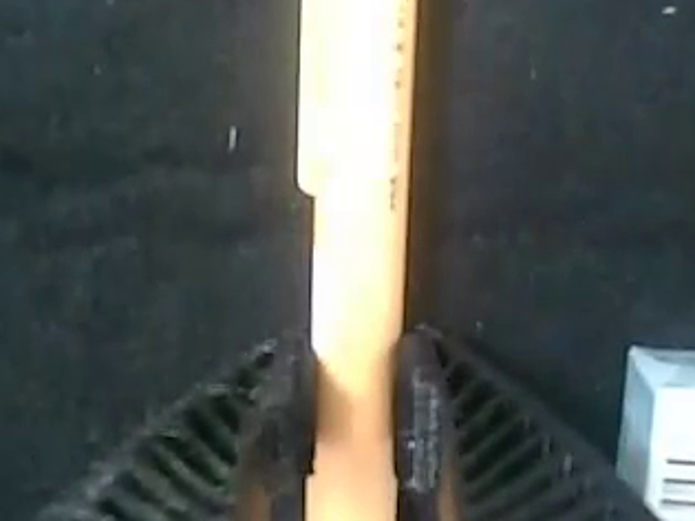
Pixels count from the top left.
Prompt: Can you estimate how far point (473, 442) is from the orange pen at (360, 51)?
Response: About 5.0 cm.

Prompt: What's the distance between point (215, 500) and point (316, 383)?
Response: About 3.0 cm.

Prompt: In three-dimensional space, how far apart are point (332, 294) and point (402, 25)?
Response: About 3.6 cm.

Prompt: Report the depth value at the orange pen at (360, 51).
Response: About 12.5 cm.

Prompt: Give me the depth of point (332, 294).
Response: About 13.1 cm.

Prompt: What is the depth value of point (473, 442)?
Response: About 11.1 cm.

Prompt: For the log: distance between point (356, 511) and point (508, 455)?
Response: About 3.4 cm.

